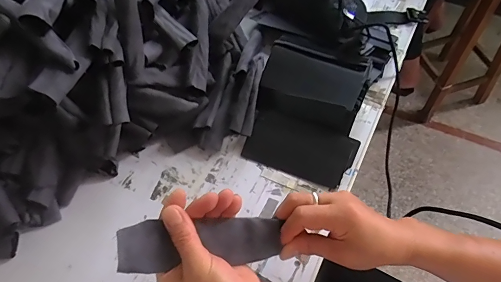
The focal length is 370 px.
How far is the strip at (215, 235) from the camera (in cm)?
33.1
